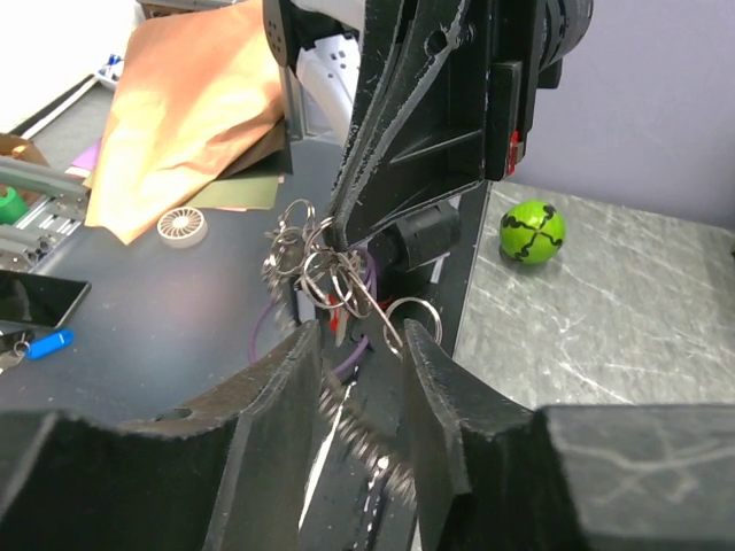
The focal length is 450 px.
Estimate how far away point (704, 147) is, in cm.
62.6
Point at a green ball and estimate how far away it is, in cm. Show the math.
Position in the image: (532, 229)
Edges: (500, 232), (564, 232)
Span in the image = 564 − 500 = 64 px
True span ≈ 7.7 cm
Distance from the camera = focal length × true span / span in the image = 450 × 7.7 / 64 = 54.1 cm
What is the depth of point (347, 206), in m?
0.166
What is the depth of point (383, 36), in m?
0.174
